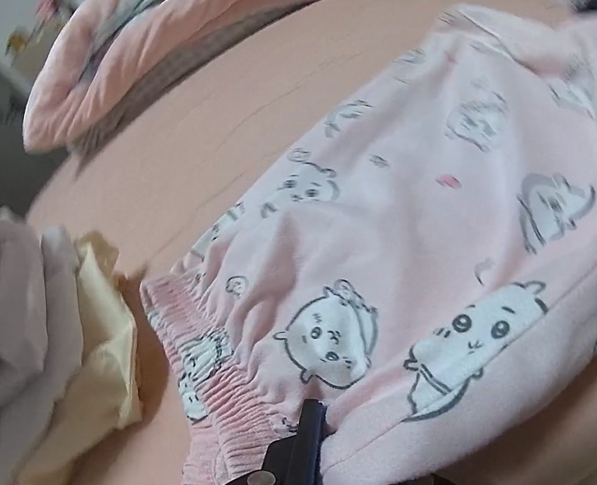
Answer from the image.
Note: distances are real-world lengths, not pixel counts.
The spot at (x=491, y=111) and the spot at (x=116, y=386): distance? 0.274 m
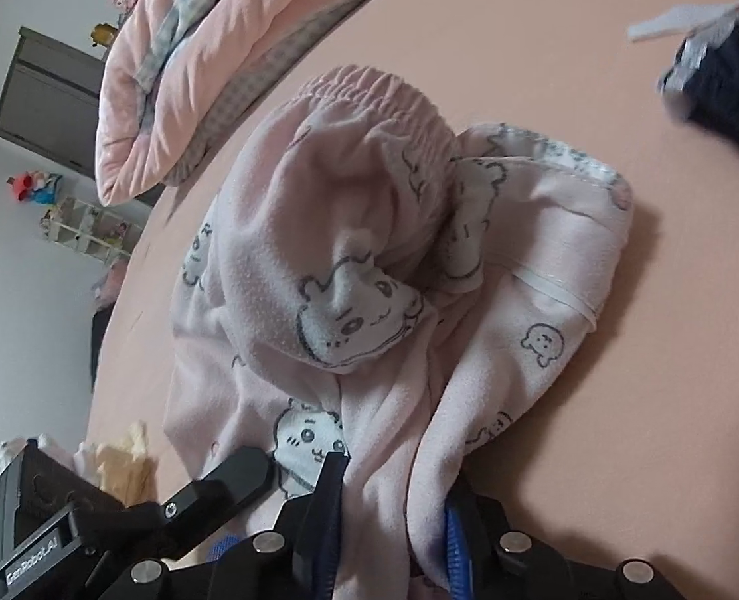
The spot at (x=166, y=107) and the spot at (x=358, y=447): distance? 0.817 m
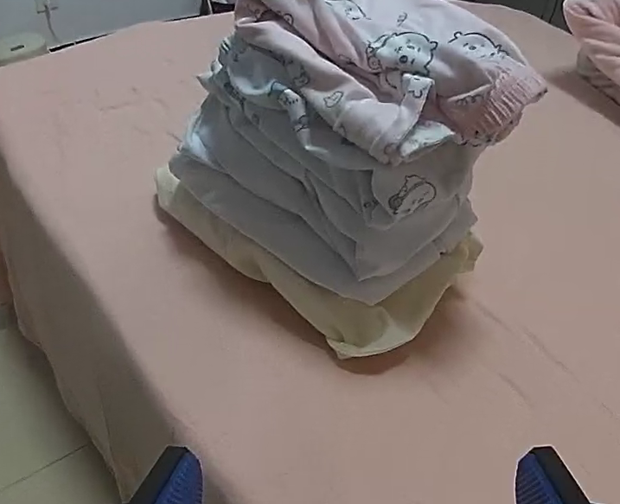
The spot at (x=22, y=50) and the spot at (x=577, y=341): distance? 1.837 m
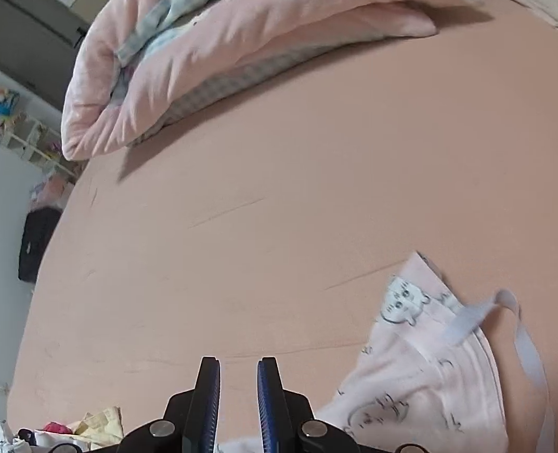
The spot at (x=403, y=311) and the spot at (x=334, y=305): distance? 0.090 m
